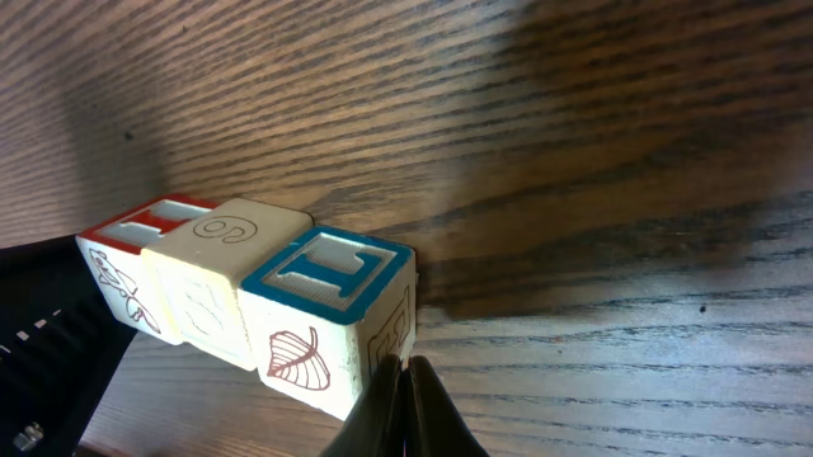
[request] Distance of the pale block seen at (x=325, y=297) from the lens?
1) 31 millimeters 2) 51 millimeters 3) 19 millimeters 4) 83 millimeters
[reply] 4
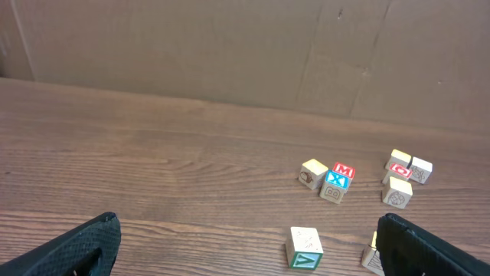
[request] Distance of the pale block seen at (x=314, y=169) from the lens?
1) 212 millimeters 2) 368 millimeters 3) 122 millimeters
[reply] 2
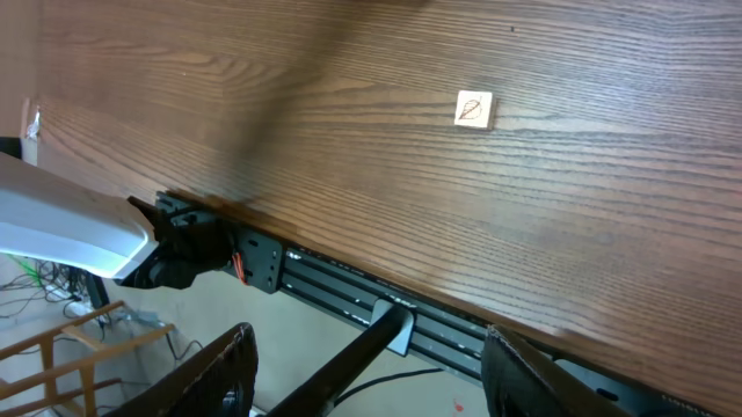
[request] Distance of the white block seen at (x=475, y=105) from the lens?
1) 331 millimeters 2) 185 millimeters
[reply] 1
